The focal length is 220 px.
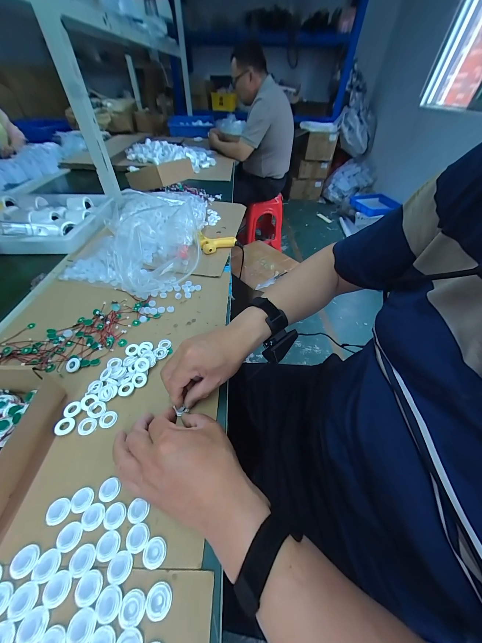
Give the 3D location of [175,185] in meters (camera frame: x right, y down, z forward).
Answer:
(-0.251, -0.525, 0.852)

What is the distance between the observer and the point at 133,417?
0.321m

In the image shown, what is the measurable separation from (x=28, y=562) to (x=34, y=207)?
92.3 centimetres

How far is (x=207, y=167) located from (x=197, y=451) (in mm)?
1423

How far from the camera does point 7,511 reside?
0.827ft

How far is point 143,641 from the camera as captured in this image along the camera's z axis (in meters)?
0.192

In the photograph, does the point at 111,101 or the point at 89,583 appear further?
the point at 111,101

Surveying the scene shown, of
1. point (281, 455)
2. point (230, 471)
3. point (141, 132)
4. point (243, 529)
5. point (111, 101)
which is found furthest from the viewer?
point (141, 132)

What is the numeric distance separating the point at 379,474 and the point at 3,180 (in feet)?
5.074

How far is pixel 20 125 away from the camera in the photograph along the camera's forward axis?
140.4cm

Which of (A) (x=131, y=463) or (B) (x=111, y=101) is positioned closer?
(A) (x=131, y=463)

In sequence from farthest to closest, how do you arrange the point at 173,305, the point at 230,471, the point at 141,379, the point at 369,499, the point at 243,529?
the point at 173,305, the point at 141,379, the point at 369,499, the point at 230,471, the point at 243,529

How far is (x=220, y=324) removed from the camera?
0.449m

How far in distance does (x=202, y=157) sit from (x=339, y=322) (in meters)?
1.311

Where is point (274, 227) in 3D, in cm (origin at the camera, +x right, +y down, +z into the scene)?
(32.1, -90.4, 213.8)

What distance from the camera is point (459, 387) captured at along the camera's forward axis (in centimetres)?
19.3

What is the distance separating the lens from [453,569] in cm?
19.4

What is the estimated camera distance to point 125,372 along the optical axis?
1.174ft

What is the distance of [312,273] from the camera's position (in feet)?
1.301

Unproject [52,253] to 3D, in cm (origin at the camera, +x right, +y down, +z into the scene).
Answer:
(-51.8, -18.7, 60.8)

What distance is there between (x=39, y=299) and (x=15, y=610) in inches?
18.51

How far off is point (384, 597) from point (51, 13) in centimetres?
120.7
